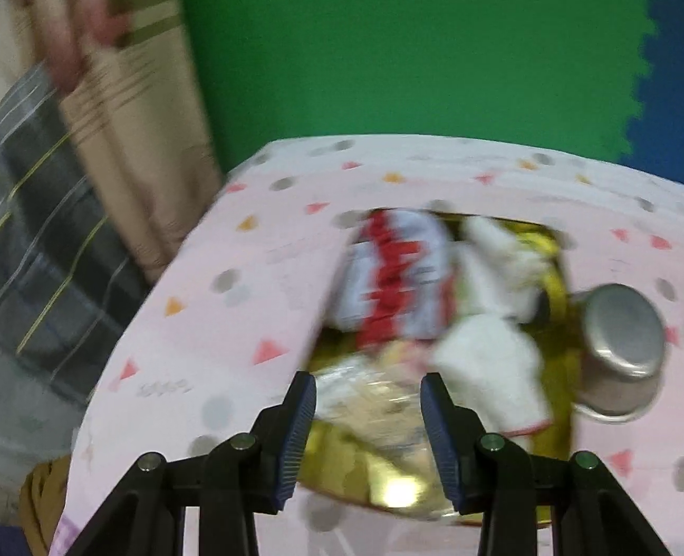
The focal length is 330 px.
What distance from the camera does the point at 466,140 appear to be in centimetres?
44.5

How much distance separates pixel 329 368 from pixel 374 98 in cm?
44.3

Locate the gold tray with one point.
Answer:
[352,472]

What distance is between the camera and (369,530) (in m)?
0.163

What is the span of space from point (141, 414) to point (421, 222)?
1.019 ft

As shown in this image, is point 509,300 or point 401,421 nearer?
point 401,421

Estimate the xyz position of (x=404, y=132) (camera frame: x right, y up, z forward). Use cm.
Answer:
(9.9, 24.0, 48.7)

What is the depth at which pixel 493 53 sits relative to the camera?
13.46 inches

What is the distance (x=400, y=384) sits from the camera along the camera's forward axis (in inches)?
7.24

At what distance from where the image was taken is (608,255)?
0.851 ft

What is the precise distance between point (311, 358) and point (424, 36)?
454mm

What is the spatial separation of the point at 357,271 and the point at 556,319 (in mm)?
155

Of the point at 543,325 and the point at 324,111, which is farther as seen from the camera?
the point at 324,111

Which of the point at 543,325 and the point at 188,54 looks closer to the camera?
the point at 543,325

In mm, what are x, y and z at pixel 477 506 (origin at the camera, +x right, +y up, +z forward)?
(32, -55, 59)

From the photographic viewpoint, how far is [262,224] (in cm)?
39.0

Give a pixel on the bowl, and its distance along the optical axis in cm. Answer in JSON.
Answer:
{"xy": [623, 345], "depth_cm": 16.2}

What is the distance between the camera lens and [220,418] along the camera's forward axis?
0.236m

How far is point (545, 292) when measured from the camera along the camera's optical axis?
0.203 meters
